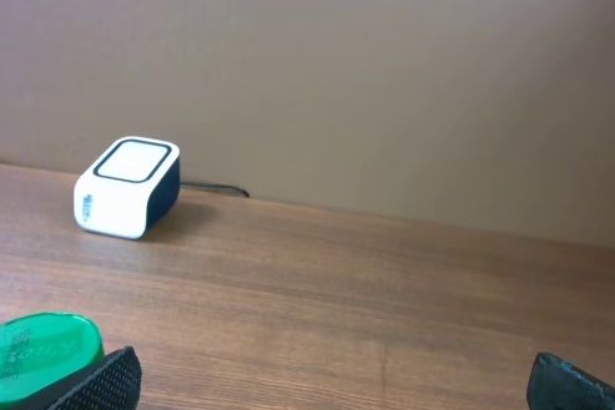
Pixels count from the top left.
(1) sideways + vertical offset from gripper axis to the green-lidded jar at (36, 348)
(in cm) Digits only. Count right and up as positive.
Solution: (-15.9, -7.8)
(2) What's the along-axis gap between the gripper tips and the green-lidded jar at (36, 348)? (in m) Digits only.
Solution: 0.093
